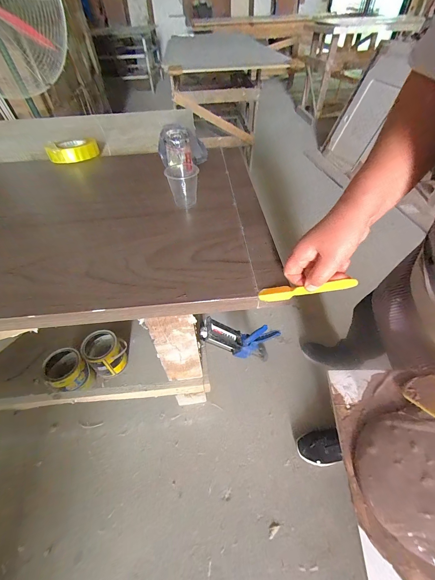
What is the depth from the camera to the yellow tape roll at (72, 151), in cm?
66.6
